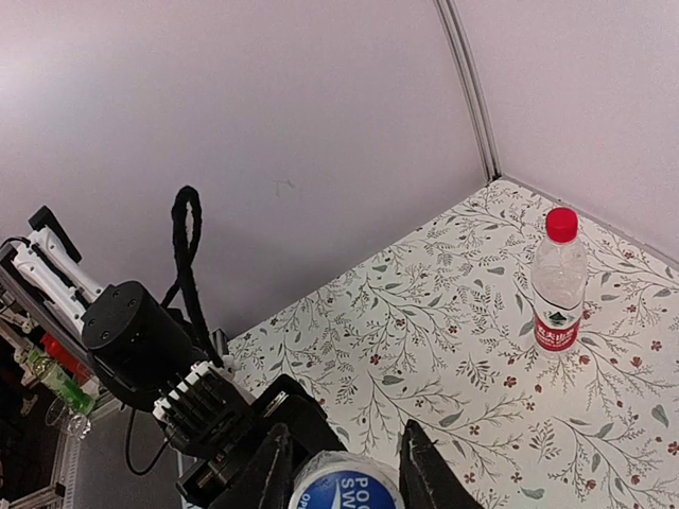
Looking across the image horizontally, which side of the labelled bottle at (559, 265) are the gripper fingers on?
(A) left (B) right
A

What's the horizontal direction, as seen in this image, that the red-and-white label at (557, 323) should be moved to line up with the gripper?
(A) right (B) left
B

